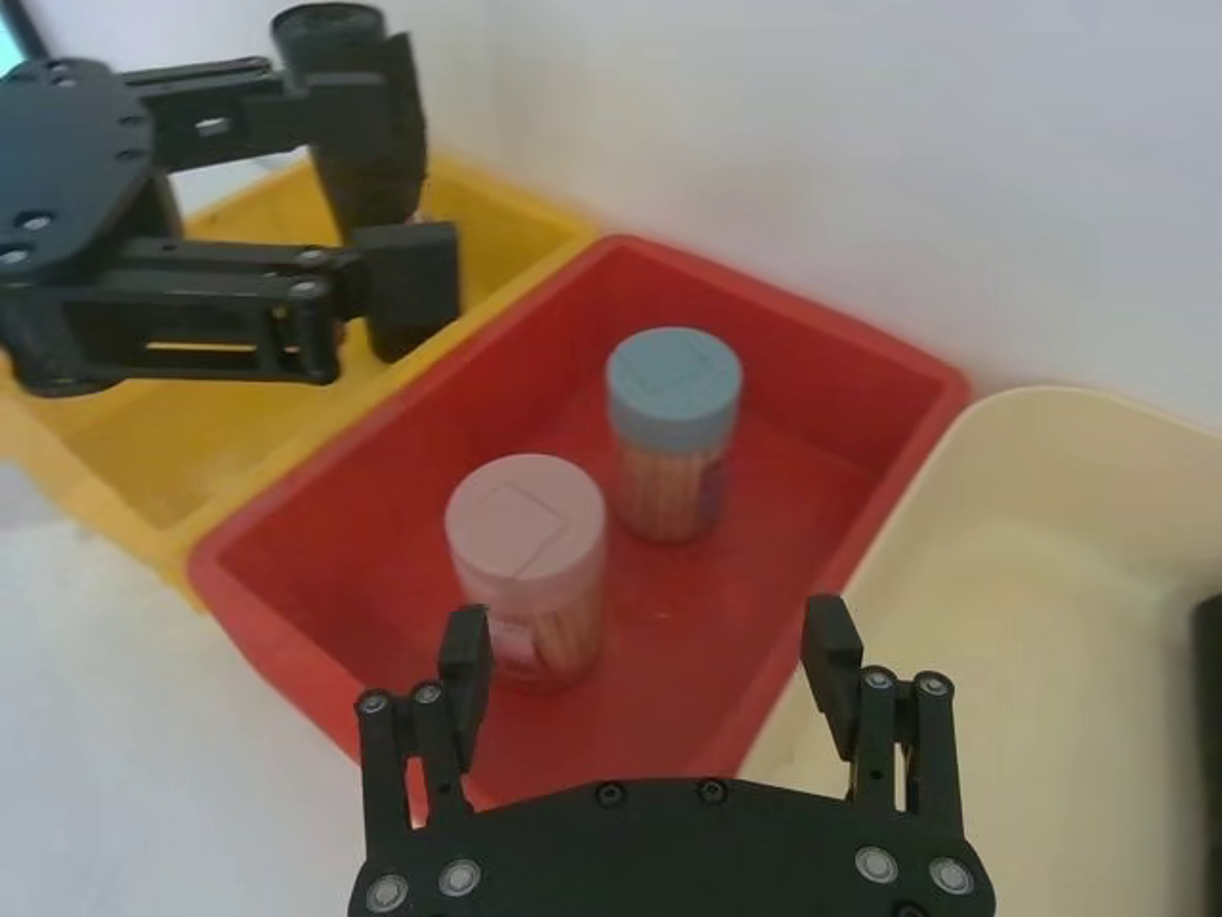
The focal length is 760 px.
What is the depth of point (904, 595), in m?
0.305
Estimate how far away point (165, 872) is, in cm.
24.5
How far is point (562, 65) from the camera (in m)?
0.341
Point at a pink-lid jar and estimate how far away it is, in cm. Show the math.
Location: (527, 514)
Opposite edges: (455, 571), (602, 571)
Size in the image = 602 − 455 = 147 px
Real size ≈ 4.6 cm
Depth = focal length × real size / size in the image = 760 × 4.6 / 147 = 23.8 cm
